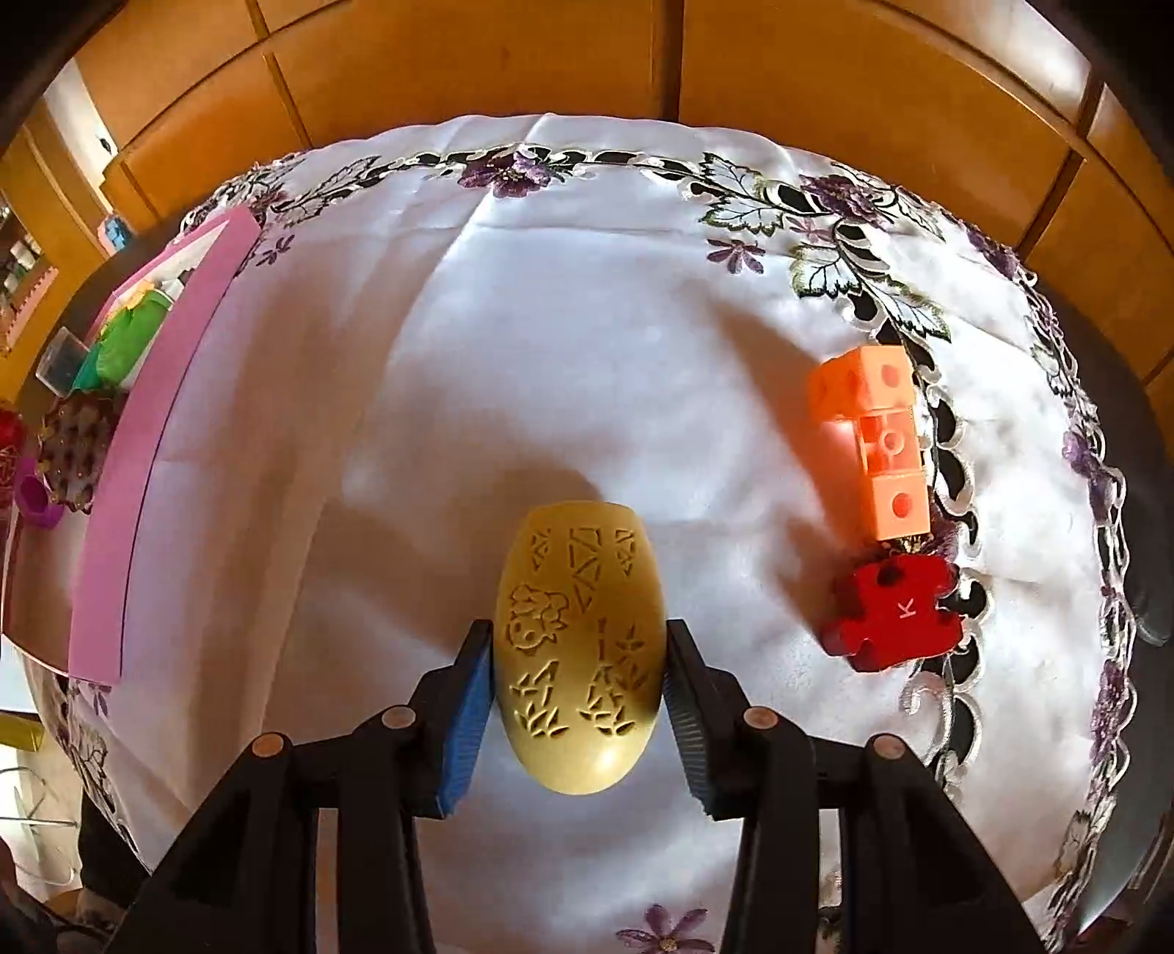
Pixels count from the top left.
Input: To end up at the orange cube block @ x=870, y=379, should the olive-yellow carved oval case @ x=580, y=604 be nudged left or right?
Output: right
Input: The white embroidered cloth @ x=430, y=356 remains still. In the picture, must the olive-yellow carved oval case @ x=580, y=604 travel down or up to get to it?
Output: up
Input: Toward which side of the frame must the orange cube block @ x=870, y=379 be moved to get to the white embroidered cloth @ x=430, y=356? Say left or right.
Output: left
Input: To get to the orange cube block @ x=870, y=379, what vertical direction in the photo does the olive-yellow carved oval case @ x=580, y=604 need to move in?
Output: up
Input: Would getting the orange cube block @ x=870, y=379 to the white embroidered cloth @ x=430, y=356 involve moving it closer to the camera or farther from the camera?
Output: farther
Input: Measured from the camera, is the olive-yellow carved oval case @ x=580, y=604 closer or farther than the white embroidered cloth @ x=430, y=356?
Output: closer
